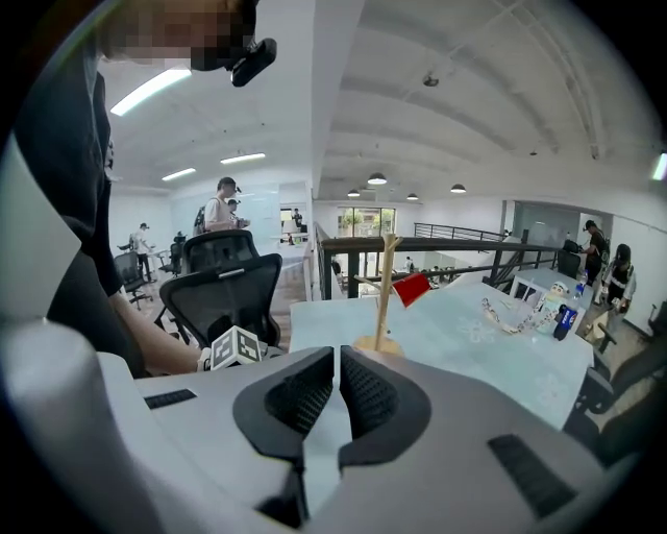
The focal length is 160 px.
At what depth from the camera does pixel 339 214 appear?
618.6 cm

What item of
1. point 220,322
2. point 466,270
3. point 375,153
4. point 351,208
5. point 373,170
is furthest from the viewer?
point 351,208

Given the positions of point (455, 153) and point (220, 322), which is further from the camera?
point (455, 153)

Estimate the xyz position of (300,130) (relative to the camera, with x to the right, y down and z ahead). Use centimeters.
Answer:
(-91.5, -331.7, 300.6)

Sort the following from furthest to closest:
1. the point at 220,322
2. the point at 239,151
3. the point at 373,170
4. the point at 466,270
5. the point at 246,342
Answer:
1. the point at 373,170
2. the point at 239,151
3. the point at 466,270
4. the point at 220,322
5. the point at 246,342

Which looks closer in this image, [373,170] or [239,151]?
[239,151]

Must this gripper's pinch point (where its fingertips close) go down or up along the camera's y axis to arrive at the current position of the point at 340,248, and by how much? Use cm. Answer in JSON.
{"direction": "up", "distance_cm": 15.8}

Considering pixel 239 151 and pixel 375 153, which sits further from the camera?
pixel 375 153

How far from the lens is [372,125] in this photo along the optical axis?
2.93 m

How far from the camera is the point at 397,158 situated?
4202 millimetres

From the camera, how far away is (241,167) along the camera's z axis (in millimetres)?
3797

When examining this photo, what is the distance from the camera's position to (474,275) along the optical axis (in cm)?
279.7

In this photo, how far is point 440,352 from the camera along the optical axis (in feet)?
1.31

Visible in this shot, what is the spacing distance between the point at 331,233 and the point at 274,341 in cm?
572.4

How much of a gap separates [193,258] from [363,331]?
0.66 meters

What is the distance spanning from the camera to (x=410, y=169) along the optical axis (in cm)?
478.8

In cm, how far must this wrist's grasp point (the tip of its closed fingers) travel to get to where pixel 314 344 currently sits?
40.6

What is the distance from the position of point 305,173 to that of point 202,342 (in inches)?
196.53

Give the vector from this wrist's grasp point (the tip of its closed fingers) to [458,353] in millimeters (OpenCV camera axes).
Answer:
(374, 206, 275)

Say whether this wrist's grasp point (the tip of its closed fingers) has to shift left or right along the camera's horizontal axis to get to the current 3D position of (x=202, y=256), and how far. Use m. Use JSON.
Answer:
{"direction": "left", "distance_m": 0.479}

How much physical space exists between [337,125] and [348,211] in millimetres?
3448

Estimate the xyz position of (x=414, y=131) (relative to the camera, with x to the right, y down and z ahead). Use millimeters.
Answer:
(1918, -3489, 3017)

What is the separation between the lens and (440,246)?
2.949 feet

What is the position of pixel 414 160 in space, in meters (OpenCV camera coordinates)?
(2.465, -3.563, 4.252)

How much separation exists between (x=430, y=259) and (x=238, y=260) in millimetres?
6429

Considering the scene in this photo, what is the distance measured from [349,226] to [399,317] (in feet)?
19.89

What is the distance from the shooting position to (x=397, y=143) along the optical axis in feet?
11.62
